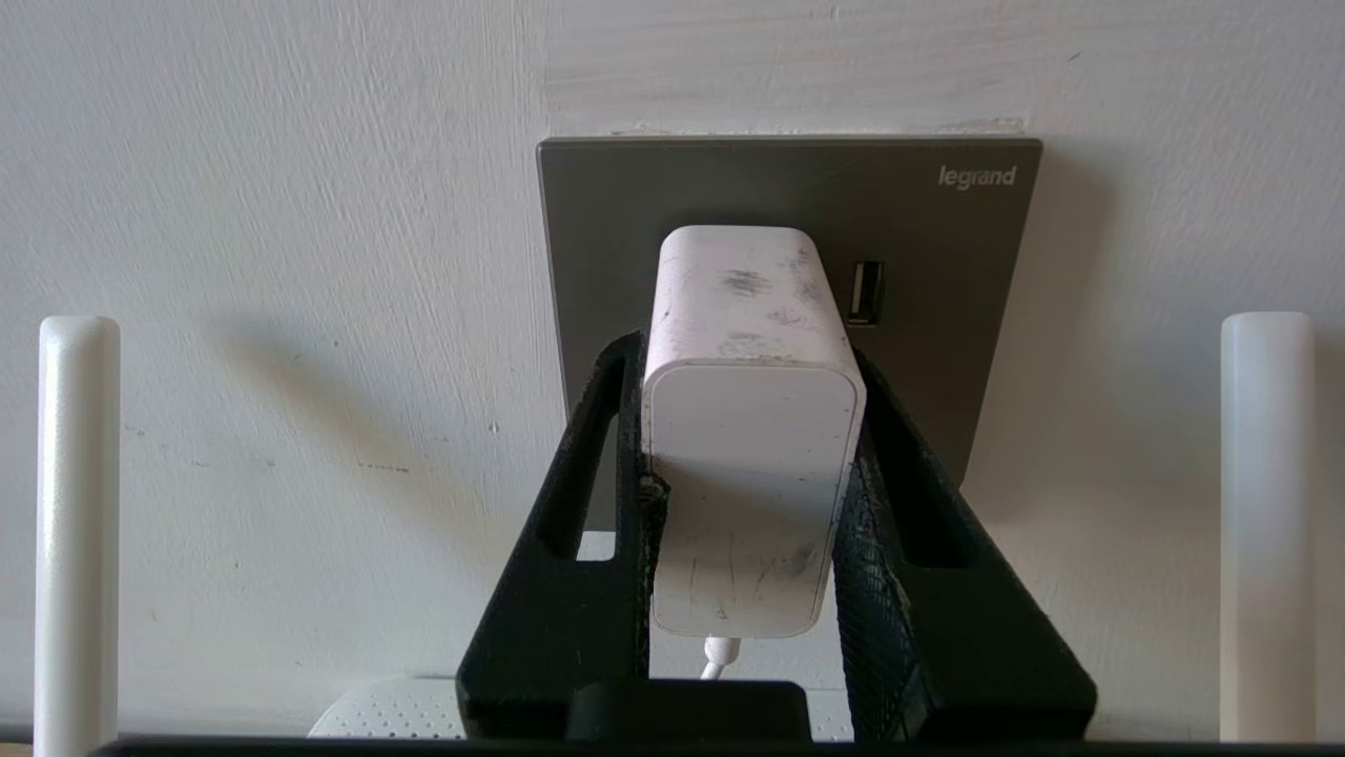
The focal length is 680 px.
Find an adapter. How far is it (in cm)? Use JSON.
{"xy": [747, 421], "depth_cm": 8.7}
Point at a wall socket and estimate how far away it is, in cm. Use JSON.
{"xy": [945, 242], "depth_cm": 11.4}
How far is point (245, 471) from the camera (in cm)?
15.9
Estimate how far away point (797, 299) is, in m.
0.095
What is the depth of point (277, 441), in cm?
15.4
